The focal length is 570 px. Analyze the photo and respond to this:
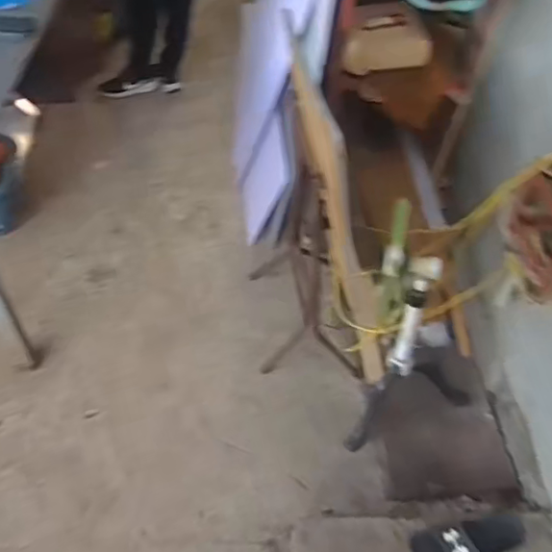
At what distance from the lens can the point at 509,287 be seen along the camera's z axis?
1480mm

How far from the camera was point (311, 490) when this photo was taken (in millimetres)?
1612

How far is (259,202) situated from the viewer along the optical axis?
7.090ft

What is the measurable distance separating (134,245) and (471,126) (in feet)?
4.32

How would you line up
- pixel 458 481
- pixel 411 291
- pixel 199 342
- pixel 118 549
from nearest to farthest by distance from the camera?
pixel 411 291 < pixel 118 549 < pixel 458 481 < pixel 199 342

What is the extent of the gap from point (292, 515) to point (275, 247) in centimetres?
90.7

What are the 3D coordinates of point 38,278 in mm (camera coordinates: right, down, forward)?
(-878, 8, 2135)

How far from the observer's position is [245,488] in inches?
63.18

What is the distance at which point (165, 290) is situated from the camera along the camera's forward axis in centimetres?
199.0

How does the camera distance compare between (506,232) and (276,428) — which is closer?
(506,232)

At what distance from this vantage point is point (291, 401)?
5.723 ft

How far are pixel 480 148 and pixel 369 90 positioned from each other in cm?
35.4

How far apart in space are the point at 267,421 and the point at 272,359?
0.653 ft

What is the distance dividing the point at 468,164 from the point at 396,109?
26.6cm

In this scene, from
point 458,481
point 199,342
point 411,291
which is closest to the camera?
point 411,291

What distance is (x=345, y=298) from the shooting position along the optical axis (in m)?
1.67

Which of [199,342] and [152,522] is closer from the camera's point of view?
[152,522]

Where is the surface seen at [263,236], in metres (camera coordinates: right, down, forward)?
(-0.045, -0.147, 2.089)

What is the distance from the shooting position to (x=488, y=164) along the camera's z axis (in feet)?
5.20

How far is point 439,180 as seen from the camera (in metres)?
1.75

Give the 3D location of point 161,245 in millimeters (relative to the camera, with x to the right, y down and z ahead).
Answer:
(-451, -121, 2258)

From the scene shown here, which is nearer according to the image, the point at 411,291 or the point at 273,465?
the point at 411,291

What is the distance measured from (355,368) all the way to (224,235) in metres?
0.78
